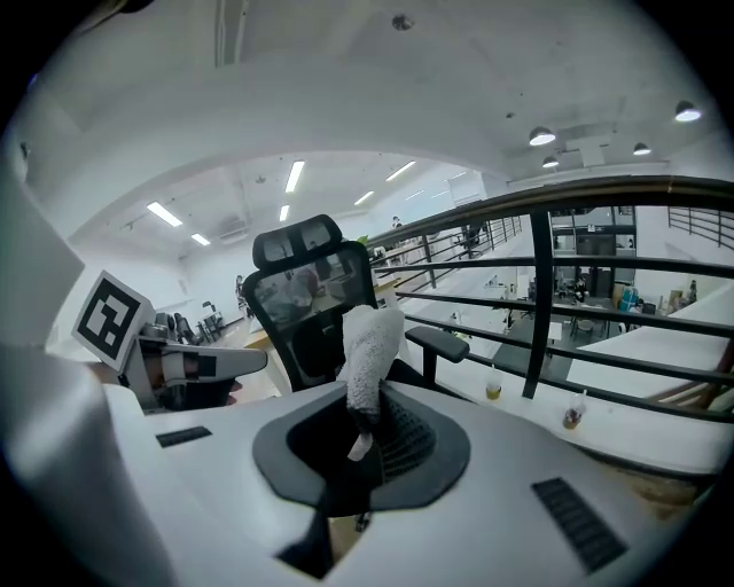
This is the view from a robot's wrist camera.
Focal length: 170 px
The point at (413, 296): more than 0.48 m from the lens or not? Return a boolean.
True
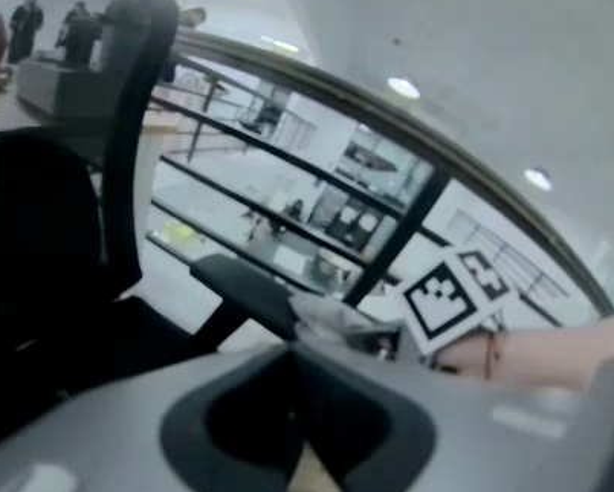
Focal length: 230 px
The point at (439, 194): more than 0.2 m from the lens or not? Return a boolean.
True
